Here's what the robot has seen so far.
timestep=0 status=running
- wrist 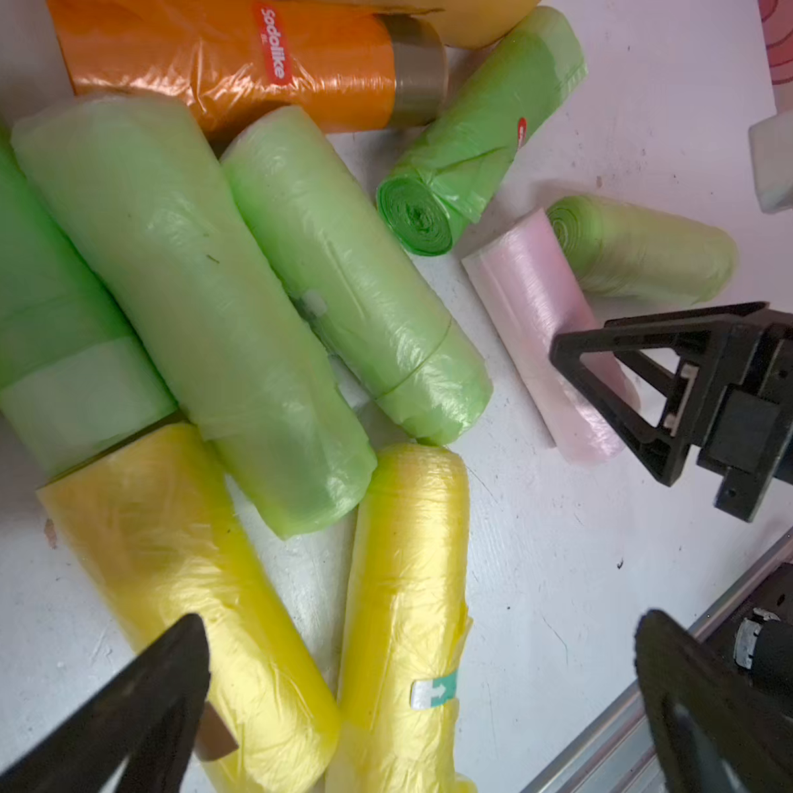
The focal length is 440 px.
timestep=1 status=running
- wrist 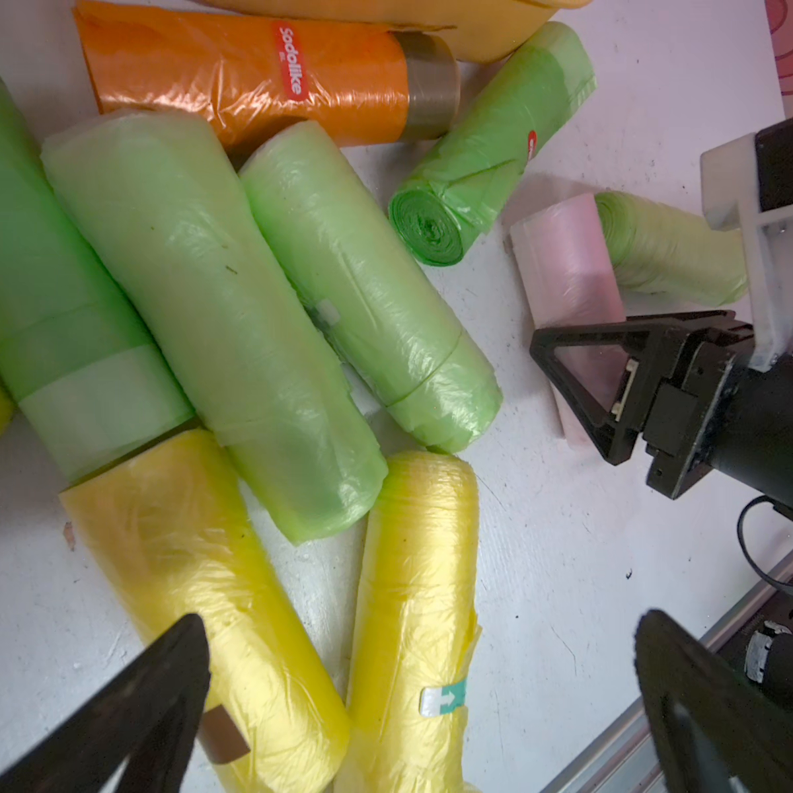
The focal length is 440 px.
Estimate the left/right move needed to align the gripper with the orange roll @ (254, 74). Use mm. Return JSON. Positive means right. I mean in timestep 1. {"right_mm": -59}
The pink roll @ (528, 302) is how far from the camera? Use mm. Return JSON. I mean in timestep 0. {"result_mm": 221}
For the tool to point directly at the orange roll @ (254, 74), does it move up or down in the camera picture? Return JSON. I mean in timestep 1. {"result": "up"}
